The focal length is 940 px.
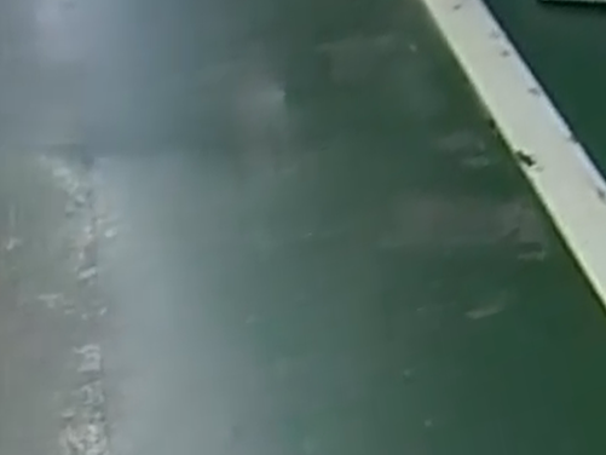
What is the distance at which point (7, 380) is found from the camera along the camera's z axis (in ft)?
1.353

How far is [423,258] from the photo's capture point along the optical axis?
49.3cm

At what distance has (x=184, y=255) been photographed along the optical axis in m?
0.475

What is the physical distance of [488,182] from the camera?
1.822 feet

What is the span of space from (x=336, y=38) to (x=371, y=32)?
0.082 ft

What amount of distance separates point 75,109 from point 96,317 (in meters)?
0.169

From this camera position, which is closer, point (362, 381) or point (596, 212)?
point (362, 381)

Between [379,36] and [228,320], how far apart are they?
29.8 cm

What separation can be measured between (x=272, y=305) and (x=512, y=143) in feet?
0.677

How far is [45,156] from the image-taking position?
549 millimetres

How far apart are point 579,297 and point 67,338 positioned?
25.2cm

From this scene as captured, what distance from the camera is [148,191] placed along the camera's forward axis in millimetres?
512

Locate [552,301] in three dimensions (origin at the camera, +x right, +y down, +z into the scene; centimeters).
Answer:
(12.2, 3.6, 48.1)

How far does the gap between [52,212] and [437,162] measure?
224 mm

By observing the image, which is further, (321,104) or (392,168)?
(321,104)

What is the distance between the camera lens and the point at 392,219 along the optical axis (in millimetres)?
511

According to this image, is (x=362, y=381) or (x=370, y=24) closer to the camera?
(x=362, y=381)

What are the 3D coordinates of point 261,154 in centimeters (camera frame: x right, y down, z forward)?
(-2.5, -4.3, 55.7)

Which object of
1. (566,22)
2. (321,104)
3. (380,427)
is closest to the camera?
(380,427)

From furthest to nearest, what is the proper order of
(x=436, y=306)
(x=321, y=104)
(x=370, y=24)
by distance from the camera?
(x=370, y=24) > (x=321, y=104) > (x=436, y=306)

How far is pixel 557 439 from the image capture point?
0.427 metres

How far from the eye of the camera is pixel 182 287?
0.460m

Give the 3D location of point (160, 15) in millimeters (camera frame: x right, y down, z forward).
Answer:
(-99, -147, 643)
